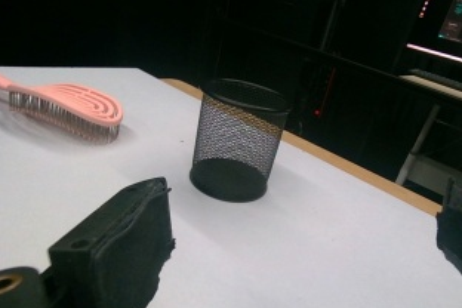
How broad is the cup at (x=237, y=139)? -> 0.077 metres.
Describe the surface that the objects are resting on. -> They are resting on a white tabletop with a light wood-coloured edge.
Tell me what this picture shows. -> A black mesh pen holder and a pink hairbrush sit on a white table, with dark gripper fingers at the edges of the view and a dim room behind.
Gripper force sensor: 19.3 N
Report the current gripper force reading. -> 19.3 N
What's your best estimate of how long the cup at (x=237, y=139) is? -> 0.126 metres.
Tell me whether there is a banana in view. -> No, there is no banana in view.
